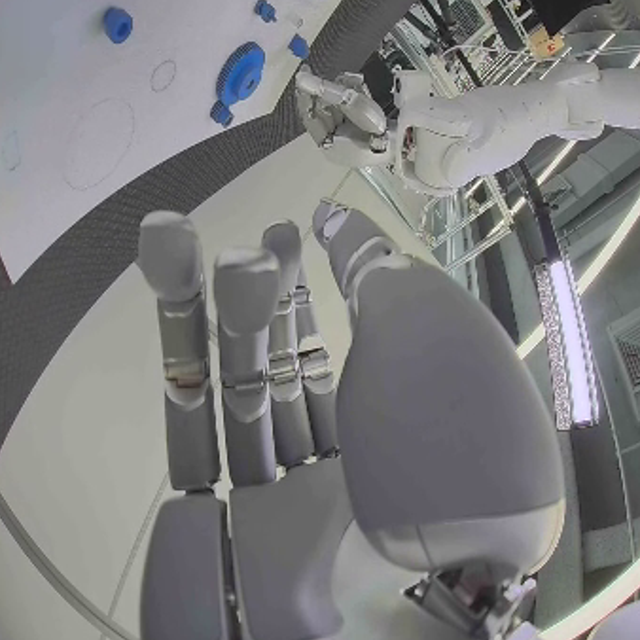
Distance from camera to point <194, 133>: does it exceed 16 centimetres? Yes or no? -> Yes
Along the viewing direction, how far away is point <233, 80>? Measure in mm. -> 210 millimetres
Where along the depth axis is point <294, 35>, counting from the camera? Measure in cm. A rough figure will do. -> 24 centimetres
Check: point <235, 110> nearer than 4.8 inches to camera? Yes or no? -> No
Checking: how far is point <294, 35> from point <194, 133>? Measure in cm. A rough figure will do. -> 16 centimetres
